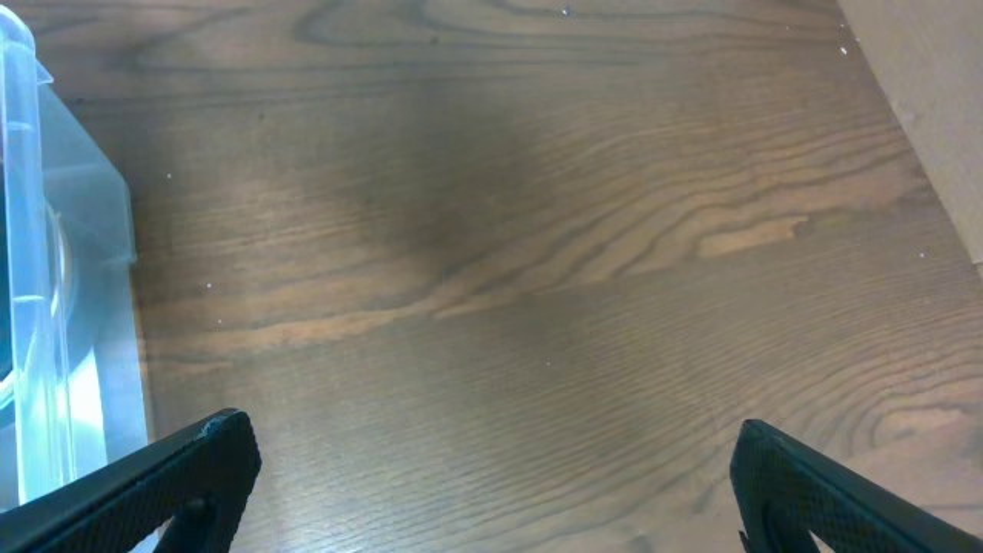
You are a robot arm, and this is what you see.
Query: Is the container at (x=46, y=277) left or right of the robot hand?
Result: Left.
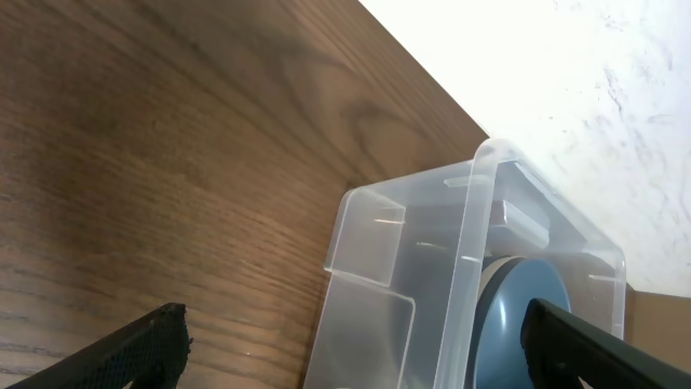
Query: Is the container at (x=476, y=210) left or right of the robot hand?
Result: Right.
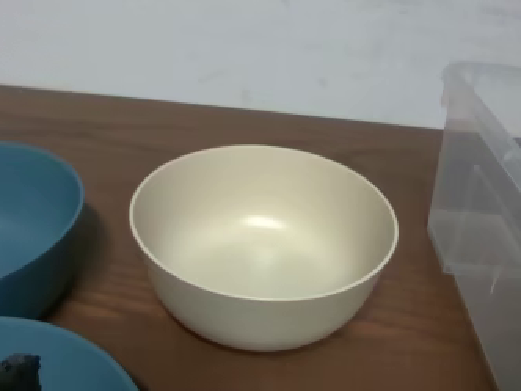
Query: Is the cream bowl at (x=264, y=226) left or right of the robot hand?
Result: Left.
